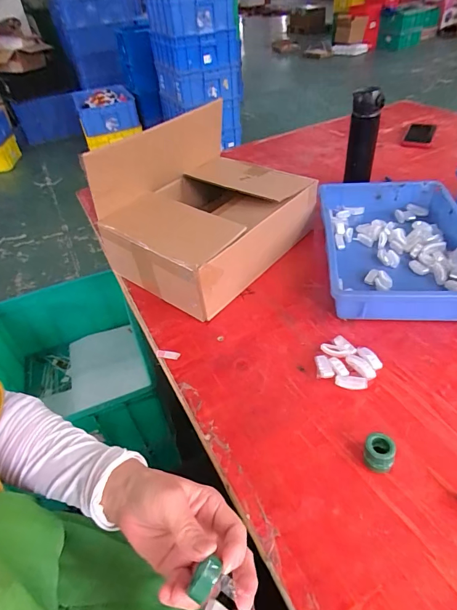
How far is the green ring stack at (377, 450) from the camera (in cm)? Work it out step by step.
Opposite edges: (379, 432), (379, 473)
Actual size ~ 4.4 cm
Size in the image = 473 - 432 = 41 px
Focal length ~ 380 px
Distance = focal length * actual size / size in the image = 380 * 4.4 / 41 = 40.8 cm
